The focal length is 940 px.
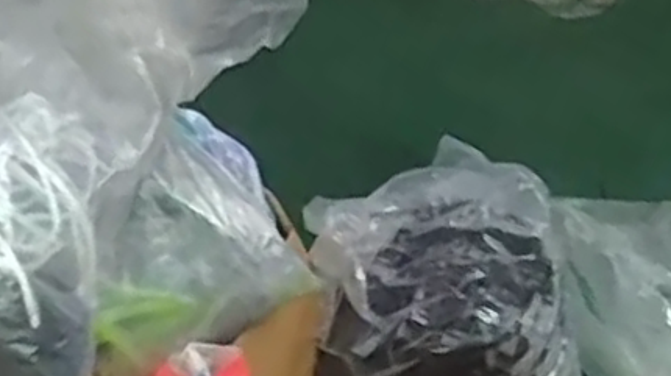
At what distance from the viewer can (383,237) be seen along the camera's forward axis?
4.001ft

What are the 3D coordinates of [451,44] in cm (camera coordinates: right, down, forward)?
(24.5, -29.9, 198.0)

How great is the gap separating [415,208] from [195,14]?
374 mm

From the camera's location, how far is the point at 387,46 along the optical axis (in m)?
2.076

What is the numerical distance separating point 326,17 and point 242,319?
125.7 cm

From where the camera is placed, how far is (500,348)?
3.564ft

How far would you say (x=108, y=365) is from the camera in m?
0.891

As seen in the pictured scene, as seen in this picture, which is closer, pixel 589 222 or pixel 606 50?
pixel 589 222

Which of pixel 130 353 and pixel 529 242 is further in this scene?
pixel 529 242

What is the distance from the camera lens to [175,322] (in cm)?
91.2

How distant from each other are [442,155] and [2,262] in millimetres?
723

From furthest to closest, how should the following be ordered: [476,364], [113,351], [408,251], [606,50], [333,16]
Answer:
[333,16] > [606,50] > [408,251] > [476,364] > [113,351]

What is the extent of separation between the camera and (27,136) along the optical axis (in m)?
0.813

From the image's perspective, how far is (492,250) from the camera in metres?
1.125

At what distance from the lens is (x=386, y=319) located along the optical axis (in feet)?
3.665

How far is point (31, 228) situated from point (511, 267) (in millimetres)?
570

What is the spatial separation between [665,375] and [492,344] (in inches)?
11.86

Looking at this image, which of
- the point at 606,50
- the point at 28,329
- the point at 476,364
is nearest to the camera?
the point at 28,329

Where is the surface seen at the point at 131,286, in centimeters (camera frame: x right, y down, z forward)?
(-18.5, 9.1, 88.0)

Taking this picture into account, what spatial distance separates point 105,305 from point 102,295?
0.035ft

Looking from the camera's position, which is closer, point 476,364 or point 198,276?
point 198,276

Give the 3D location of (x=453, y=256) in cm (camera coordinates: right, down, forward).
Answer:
(14.5, 8.4, 114.8)

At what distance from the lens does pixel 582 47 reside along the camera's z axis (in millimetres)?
1863
